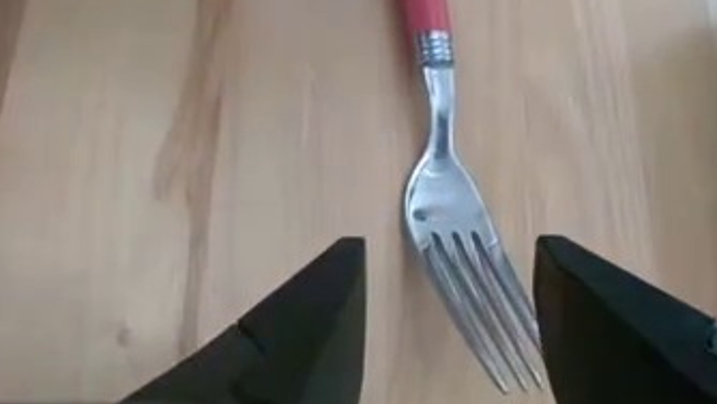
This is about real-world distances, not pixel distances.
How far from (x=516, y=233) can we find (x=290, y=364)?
13.5 centimetres

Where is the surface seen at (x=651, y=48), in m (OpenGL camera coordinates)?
(0.103, 0.054, -0.237)

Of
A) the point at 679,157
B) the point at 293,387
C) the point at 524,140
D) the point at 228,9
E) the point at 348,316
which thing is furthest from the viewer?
the point at 679,157

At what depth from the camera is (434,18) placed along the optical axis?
0.645ft

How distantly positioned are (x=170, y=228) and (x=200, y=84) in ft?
0.120

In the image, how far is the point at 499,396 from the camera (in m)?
0.176

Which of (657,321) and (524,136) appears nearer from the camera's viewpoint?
(657,321)

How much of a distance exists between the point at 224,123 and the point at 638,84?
14.3 centimetres

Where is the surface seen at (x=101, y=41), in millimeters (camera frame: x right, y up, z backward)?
(-60, 37, -162)

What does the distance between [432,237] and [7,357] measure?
0.099m

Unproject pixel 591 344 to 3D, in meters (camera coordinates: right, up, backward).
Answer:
(0.028, -0.017, -0.084)

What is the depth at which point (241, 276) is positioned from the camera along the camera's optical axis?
16.0 centimetres

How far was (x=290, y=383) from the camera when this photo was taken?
0.209ft

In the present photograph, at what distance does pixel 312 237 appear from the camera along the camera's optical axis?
16.9cm

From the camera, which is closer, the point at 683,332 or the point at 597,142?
the point at 683,332

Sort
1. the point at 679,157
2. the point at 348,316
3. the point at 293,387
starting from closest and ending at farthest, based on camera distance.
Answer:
1. the point at 293,387
2. the point at 348,316
3. the point at 679,157

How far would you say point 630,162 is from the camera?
0.218 meters

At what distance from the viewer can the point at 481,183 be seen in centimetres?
19.3

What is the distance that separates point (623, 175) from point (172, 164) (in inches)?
5.38

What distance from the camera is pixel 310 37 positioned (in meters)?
0.184

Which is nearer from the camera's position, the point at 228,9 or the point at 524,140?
the point at 228,9

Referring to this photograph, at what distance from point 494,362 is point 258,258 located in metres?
0.065

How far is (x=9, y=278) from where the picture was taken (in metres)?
0.141
